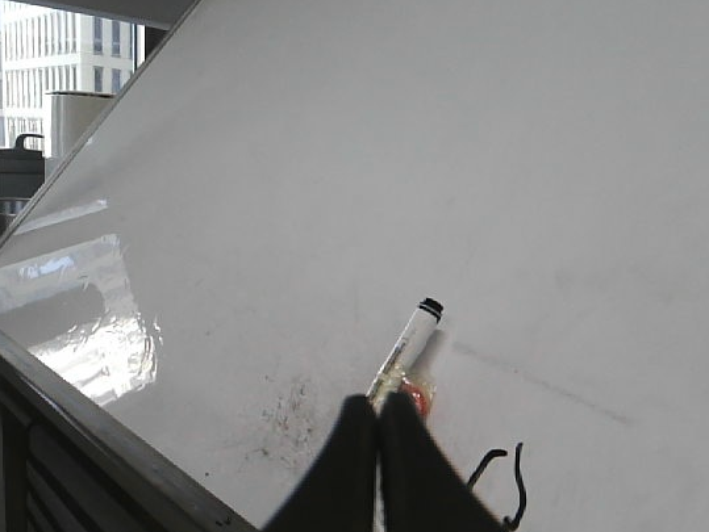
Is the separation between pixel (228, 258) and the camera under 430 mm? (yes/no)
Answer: No
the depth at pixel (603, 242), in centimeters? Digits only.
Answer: 35.9
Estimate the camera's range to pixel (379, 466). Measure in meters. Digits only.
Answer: 0.099
